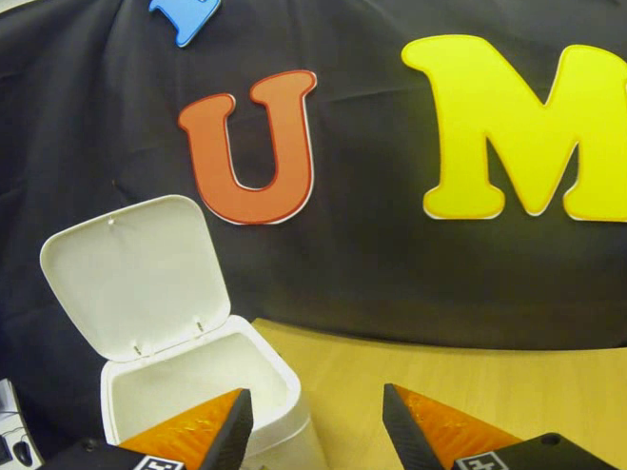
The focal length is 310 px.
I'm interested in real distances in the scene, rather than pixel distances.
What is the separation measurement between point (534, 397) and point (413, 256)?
15.27 inches

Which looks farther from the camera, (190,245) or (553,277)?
(553,277)

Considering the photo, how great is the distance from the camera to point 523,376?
0.421 metres

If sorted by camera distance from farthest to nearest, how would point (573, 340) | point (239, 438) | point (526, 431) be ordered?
1. point (573, 340)
2. point (526, 431)
3. point (239, 438)

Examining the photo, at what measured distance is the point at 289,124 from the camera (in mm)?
482

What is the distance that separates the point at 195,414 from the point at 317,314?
520 mm

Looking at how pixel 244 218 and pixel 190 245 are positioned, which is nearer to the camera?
pixel 190 245

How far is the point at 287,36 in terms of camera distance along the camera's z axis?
41.7 centimetres

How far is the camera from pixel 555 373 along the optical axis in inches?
15.51

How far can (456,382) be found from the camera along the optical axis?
463 millimetres

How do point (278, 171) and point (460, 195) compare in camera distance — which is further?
point (278, 171)

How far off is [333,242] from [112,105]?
0.688 meters

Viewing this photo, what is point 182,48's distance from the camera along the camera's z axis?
516mm

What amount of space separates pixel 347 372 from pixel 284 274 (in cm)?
25.9

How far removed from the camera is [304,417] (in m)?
0.220

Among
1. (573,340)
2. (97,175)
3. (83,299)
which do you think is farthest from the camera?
(97,175)

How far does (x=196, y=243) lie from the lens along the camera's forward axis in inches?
12.64

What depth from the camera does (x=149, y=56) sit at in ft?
1.795

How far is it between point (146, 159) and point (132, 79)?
0.854 ft

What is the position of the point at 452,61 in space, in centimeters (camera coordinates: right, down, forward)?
(18.5, -27.2, 31.9)

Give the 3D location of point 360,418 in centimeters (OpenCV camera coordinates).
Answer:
(8.0, 35.8, 43.6)

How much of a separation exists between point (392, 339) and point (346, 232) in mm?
285

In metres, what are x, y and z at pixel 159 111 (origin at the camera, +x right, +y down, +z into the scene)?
(-0.355, -0.329, 0.589)
